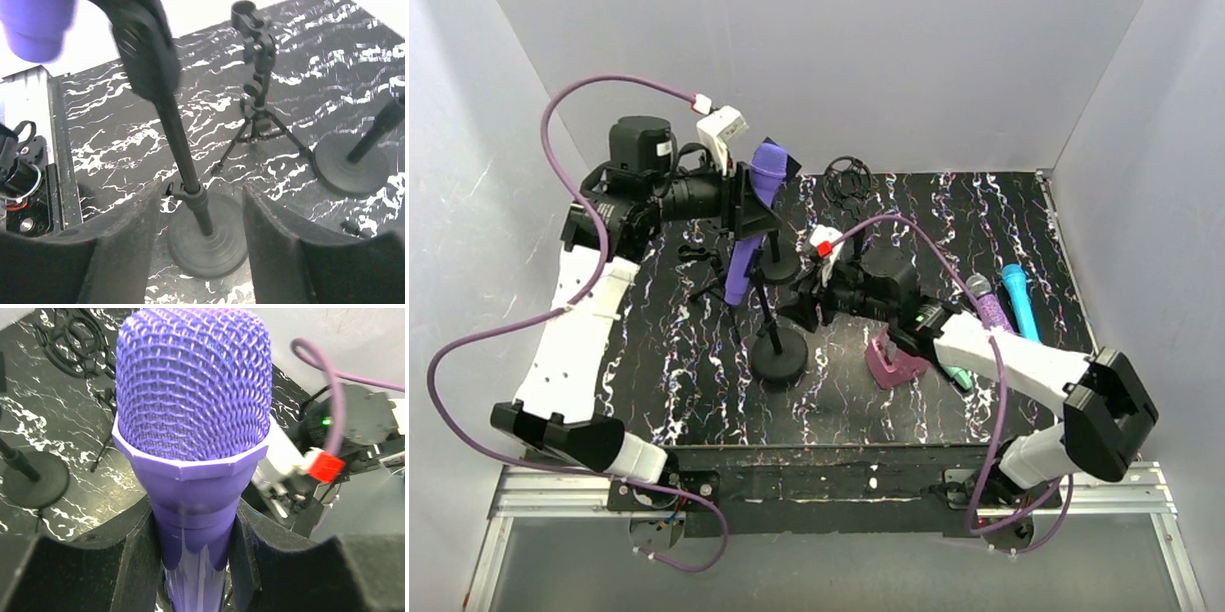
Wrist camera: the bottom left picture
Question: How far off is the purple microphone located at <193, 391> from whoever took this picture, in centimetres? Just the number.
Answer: 6.1

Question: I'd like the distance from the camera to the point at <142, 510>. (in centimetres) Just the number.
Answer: 10.2

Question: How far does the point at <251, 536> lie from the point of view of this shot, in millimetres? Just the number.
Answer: 78

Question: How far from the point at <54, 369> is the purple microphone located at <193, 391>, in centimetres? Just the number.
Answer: 60.5

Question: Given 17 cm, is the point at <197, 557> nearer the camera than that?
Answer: Yep.

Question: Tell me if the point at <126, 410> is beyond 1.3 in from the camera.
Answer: Yep.

